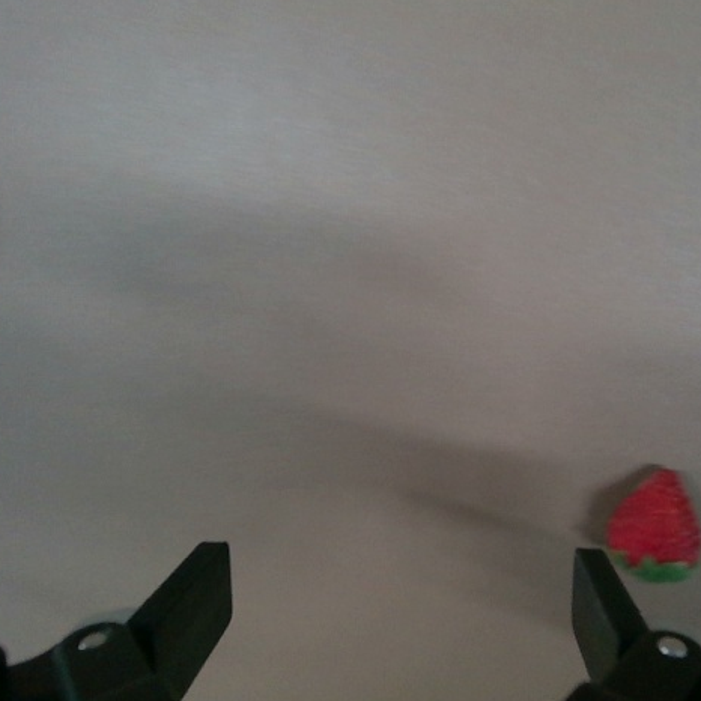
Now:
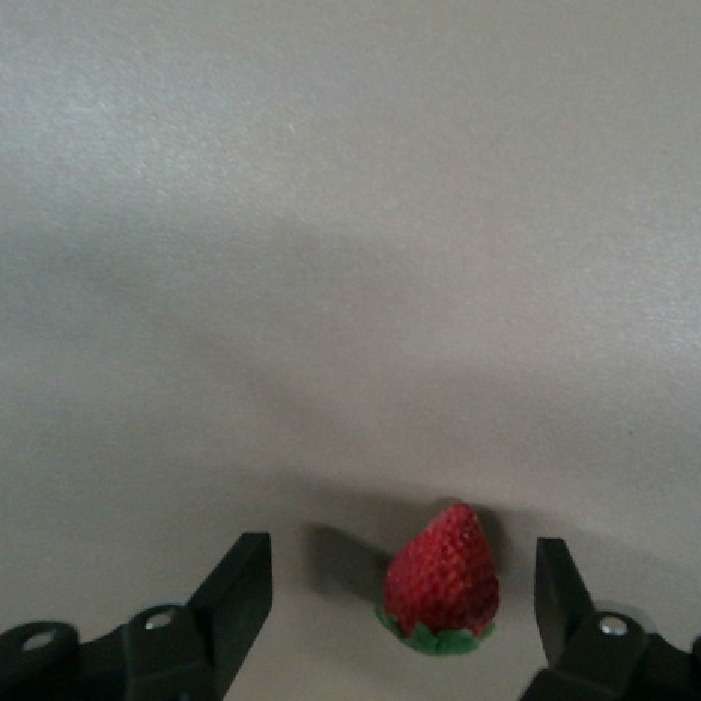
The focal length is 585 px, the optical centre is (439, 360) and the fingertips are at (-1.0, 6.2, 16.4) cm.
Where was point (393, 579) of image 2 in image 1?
[617, 526]
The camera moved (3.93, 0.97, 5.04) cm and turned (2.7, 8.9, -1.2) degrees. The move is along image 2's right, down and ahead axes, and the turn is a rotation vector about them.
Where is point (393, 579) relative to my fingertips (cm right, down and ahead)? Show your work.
Match in image 1: (617, 526)
Lens distortion: small
Corrected for the turn = (617, 526) rotated by (-2.7, -8.9, 1.2) degrees = (520, 553)
Parallax in x = 520 - 393 = 127 px
Pixels from centre = 520 - 439 = 81 px
Depth = (focal length * move right - pixels from centre * move ahead) / parallax = (585 * 3.93 - 81 * 5.04) / 127 = (2299.05 - 408.24) / 127 = 1890.81 / 127 = 14.9 cm
Right of the camera = (x - centre x) * depth / focal length = (393 - 439) * 14.9 / 585 = -1.2 cm
Down from the camera = (y - centre y) * depth / focal length = (579 - 360) * 14.9 / 585 = 5.6 cm
From the fingertips = (right, down, depth) - fingertips = (-1.2, 5.6, 14.9) - (-1.0, 6.2, 16.4) = (-0.2, -0.6, -1.5) cm
Between the fingers? yes
